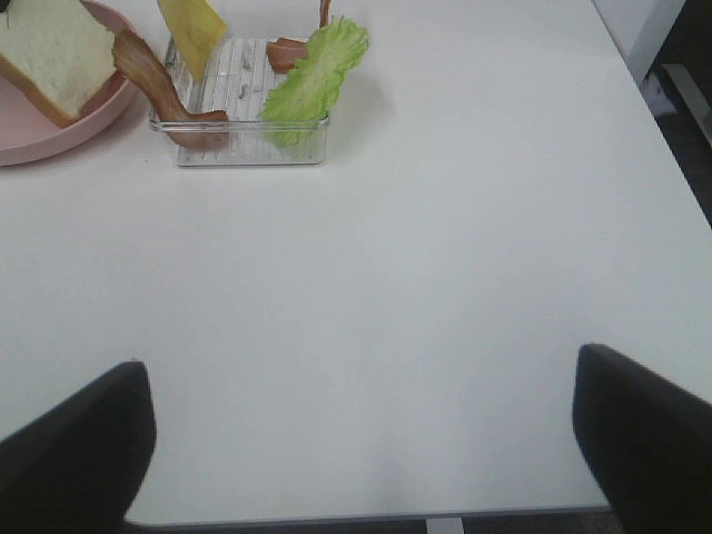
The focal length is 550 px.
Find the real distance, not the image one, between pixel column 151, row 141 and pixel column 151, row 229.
approx. 9.1 cm
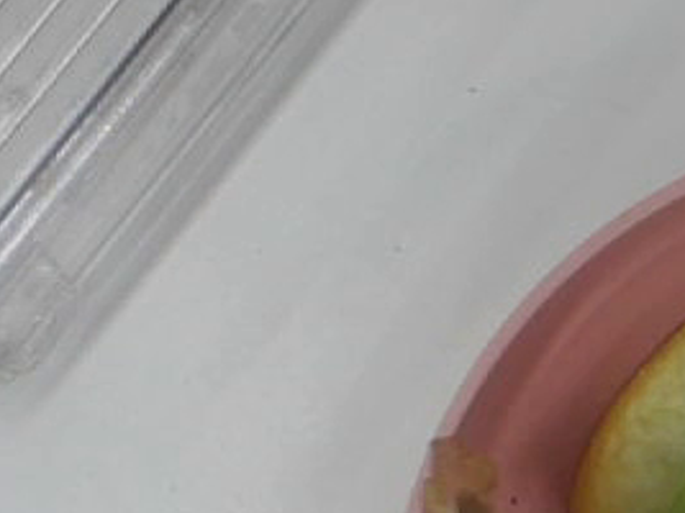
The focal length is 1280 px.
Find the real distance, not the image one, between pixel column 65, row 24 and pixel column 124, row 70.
approx. 6.5 cm
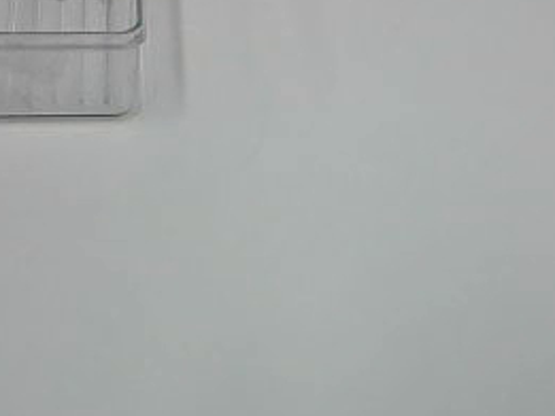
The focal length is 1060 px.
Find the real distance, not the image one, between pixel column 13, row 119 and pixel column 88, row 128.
approx. 3.1 cm
